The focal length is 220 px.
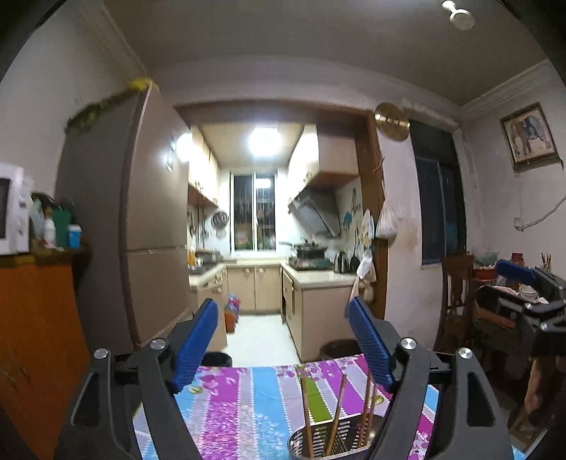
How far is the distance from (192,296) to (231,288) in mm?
1484

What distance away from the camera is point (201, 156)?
2.205 m

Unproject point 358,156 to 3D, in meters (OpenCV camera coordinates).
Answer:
(0.638, -0.707, 1.657)

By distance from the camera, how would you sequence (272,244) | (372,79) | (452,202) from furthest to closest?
1. (272,244)
2. (452,202)
3. (372,79)

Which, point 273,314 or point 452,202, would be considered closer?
point 452,202

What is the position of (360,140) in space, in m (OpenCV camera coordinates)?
(0.643, -0.823, 1.568)

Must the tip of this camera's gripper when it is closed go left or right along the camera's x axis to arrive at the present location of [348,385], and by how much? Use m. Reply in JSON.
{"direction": "right", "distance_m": 0.184}

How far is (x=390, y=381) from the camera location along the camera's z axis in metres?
0.062

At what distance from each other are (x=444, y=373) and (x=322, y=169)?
1.737 m

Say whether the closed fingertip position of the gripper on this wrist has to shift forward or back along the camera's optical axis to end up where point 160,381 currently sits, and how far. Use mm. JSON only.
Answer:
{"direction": "back", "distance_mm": 76}

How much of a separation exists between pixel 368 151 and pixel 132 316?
1.759m

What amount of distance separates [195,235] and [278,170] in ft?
5.736

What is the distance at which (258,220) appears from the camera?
363.5 centimetres

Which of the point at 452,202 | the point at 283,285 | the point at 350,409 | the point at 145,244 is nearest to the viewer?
the point at 350,409

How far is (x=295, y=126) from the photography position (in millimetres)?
2134

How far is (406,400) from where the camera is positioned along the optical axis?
47mm

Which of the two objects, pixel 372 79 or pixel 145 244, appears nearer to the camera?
pixel 145 244

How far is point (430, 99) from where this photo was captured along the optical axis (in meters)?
1.436

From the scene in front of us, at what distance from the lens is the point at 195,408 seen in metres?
0.385

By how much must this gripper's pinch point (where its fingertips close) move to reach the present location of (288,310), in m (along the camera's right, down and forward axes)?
(0.069, 0.763, 2.284)

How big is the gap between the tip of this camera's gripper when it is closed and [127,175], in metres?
0.783

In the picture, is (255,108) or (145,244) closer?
(145,244)

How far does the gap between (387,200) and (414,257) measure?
1.611ft

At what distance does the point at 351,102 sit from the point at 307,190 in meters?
1.069

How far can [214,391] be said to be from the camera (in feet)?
1.529

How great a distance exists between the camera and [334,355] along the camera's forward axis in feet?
5.008

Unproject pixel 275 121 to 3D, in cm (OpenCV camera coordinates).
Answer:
(-5.4, -94.9, 155.8)
